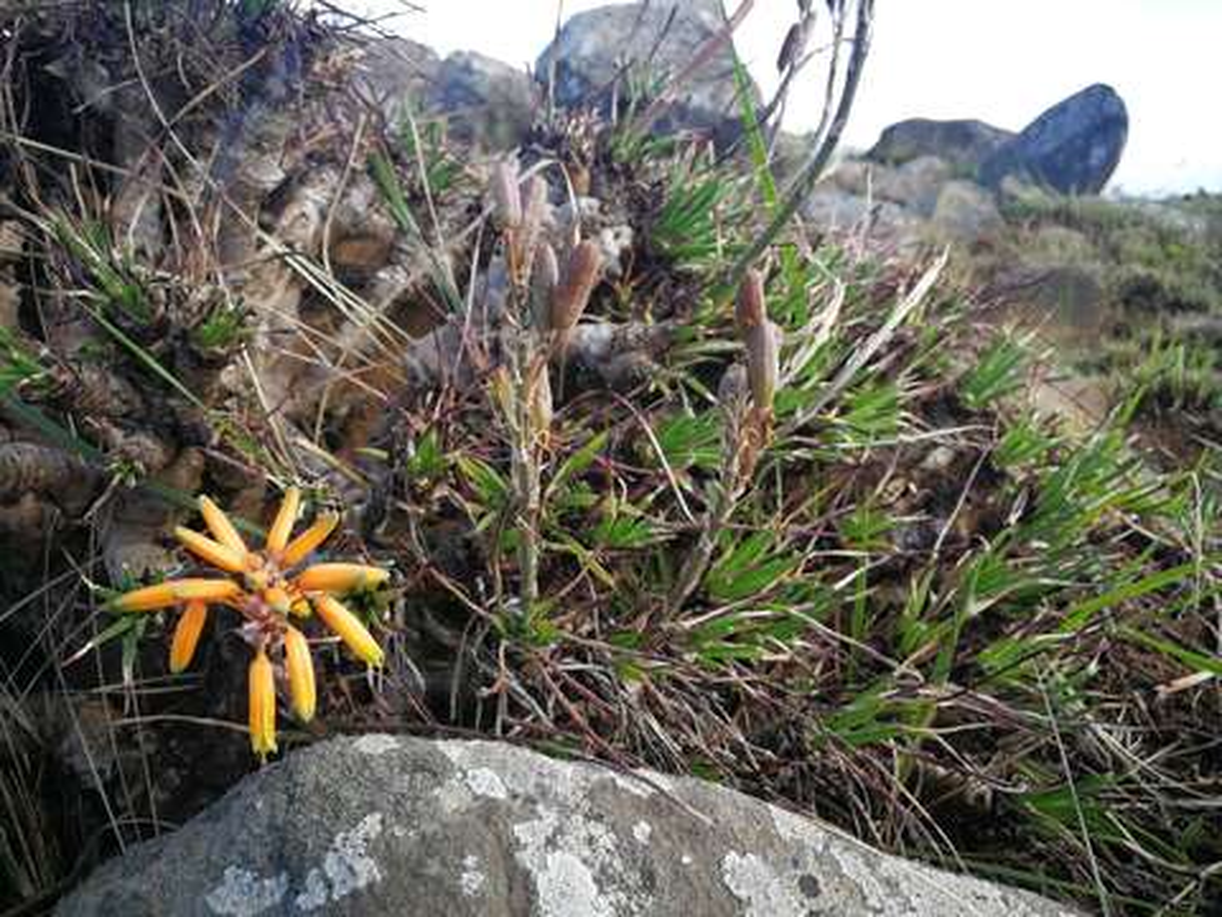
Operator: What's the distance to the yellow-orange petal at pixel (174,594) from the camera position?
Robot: 345 mm
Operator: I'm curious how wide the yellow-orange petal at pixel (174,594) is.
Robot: 6 mm
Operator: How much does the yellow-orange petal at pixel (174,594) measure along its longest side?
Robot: 33 mm
